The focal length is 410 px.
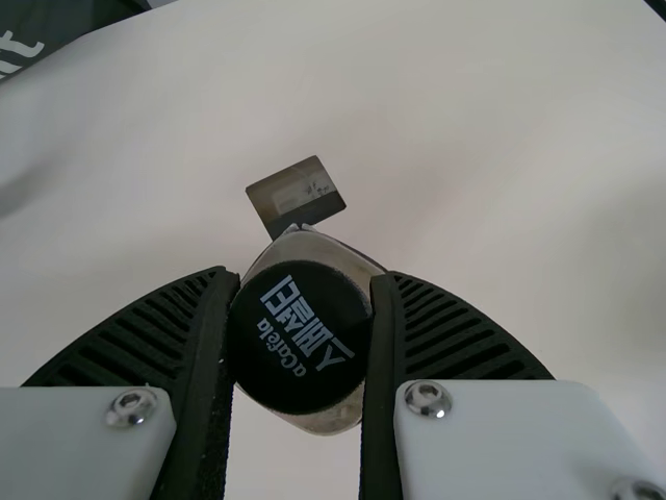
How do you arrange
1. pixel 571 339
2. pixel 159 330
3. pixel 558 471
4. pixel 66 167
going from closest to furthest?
pixel 558 471
pixel 159 330
pixel 571 339
pixel 66 167

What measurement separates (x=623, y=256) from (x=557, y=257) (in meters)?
0.051

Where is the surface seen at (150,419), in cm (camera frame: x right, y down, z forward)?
(-2.9, 2.8, 6.4)

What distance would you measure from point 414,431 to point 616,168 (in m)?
0.348

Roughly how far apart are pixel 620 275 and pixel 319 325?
0.287 metres

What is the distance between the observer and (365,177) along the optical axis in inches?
12.34

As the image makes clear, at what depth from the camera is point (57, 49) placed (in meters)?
0.338

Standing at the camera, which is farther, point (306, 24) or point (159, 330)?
point (306, 24)

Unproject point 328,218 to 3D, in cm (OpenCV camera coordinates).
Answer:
(-0.4, -1.9, 30.3)

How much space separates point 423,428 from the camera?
6.3 centimetres

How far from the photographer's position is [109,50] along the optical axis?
343 millimetres

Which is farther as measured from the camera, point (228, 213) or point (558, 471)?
point (228, 213)

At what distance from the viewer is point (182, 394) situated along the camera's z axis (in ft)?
0.248

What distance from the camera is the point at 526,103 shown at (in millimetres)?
339

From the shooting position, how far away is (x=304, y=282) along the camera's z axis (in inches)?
4.06

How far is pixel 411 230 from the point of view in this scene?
0.987ft

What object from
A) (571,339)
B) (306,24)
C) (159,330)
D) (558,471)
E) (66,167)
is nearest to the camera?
(558,471)

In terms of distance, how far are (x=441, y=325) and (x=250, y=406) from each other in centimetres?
20.3

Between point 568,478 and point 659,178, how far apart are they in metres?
0.357

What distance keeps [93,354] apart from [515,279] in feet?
0.903

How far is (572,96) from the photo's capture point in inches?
13.47

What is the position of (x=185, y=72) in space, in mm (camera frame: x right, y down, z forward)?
(-124, -144, 339)
